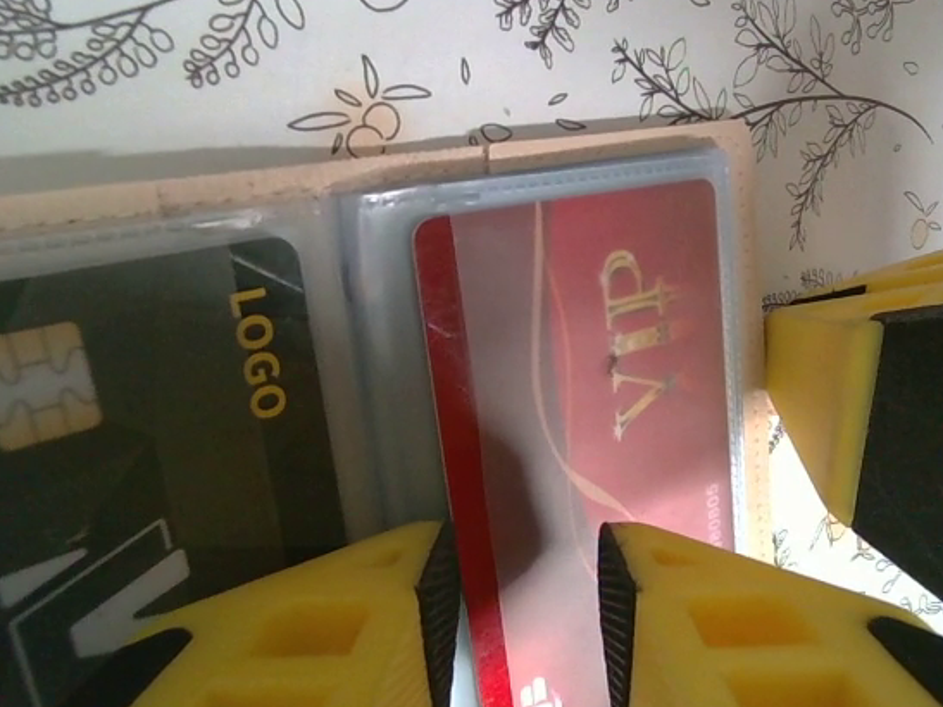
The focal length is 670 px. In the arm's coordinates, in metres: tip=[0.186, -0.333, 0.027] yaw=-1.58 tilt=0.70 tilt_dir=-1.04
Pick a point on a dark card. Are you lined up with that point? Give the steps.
Dark card: pixel (133, 411)
Going straight down, the gripper lands at: (517, 544)
Offset right in the image ≈ -0.046 m
Offset up in the image ≈ 0.028 m
Image right, in the arm's axes = (cos(yaw), sin(yaw)) = (cos(-1.58), sin(-1.58)) = (-0.009, -1.000)
Image up, in the arm's axes = (-sin(yaw), cos(yaw)) = (1.000, -0.009)
Move = offset right × image right + offset up × image up = -0.046 × (-0.009, -1.000) + 0.028 × (1.000, -0.009) = (0.028, 0.046) m
New position = tip + move = (0.186, -0.333) + (0.028, 0.046) = (0.214, -0.287) m
Distance to move = √(0.028² + 0.046²) = 0.054 m
Lined up (within 0.02 m)? 0.054 ≥ 0.02, so no
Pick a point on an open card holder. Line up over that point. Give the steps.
Open card holder: pixel (219, 193)
Going straight down, the gripper lands at: (517, 544)
Offset right in the image ≈ -0.034 m
Offset up in the image ≈ 0.050 m
Image right, in the arm's axes = (cos(yaw), sin(yaw)) = (cos(-1.58), sin(-1.58)) = (-0.009, -1.000)
Image up, in the arm's axes = (-sin(yaw), cos(yaw)) = (1.000, -0.009)
Move = offset right × image right + offset up × image up = -0.034 × (-0.009, -1.000) + 0.050 × (1.000, -0.009) = (0.050, 0.034) m
New position = tip + move = (0.186, -0.333) + (0.050, 0.034) = (0.236, -0.299) m
Distance to move = √(0.050² + 0.034²) = 0.060 m
Lined up already (within 0.02 m)? 0.060 ≥ 0.02, so no
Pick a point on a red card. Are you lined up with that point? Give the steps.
Red card: pixel (631, 340)
Going straight down, the gripper lands at: (517, 544)
Offset right in the image ≈ 0.022 m
Offset up in the image ≈ 0.027 m
Image right, in the arm's axes = (cos(yaw), sin(yaw)) = (cos(-1.58), sin(-1.58)) = (-0.009, -1.000)
Image up, in the arm's axes = (-sin(yaw), cos(yaw)) = (1.000, -0.009)
Move = offset right × image right + offset up × image up = 0.022 × (-0.009, -1.000) + 0.027 × (1.000, -0.009) = (0.027, -0.022) m
New position = tip + move = (0.186, -0.333) + (0.027, -0.022) = (0.213, -0.355) m
Distance to move = √(0.027² + (-0.022)²) = 0.035 m
Lined up (within 0.02 m)? 0.035 ≥ 0.02, so no
